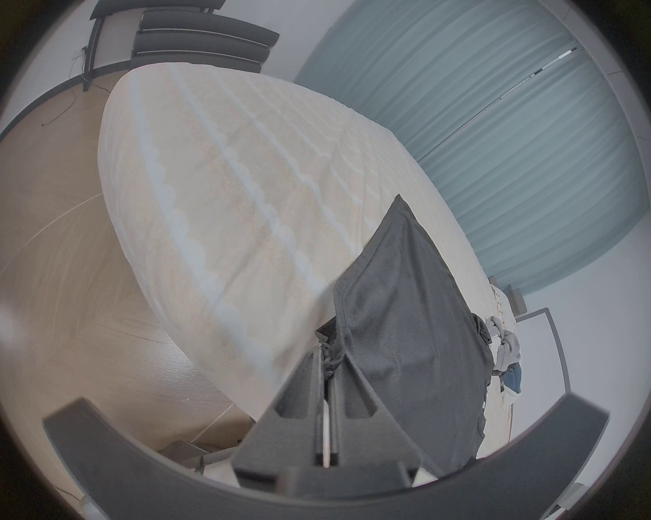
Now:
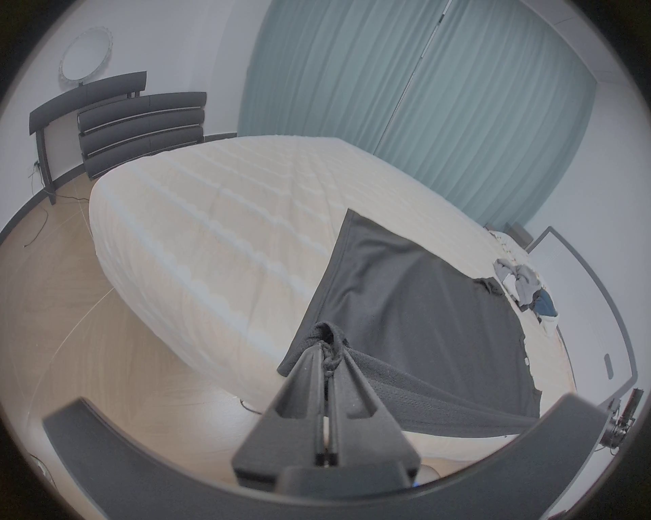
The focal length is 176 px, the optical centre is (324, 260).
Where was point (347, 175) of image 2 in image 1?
[390, 168]
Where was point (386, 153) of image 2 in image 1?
[429, 167]
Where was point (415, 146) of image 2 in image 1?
[460, 173]
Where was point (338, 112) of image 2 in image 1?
[401, 107]
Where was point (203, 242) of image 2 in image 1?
[207, 167]
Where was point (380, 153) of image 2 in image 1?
[424, 164]
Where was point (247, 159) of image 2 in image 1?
[296, 106]
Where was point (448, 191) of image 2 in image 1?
[470, 229]
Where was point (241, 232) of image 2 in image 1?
[258, 175]
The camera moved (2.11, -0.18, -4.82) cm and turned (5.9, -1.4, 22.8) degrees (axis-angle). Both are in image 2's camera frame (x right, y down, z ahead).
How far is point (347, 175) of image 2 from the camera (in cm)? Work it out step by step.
Same point in image 1: (390, 168)
Lens distortion: too large to triangulate
Estimated depth ≈ 55.3 cm
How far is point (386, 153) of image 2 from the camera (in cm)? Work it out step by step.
Same point in image 1: (429, 167)
Lens distortion: too large to triangulate
Estimated depth ≈ 137.1 cm
